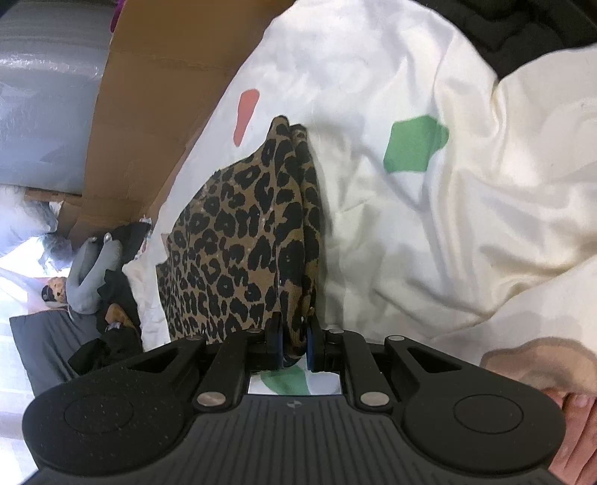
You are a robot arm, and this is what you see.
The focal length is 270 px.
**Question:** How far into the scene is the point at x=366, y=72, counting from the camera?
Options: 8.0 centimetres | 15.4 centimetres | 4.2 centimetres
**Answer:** 15.4 centimetres

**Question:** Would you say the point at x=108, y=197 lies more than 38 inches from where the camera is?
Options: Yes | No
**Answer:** No

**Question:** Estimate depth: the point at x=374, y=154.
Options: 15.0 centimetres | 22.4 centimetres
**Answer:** 15.0 centimetres

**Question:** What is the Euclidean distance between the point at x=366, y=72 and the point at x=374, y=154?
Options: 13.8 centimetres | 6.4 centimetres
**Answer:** 6.4 centimetres

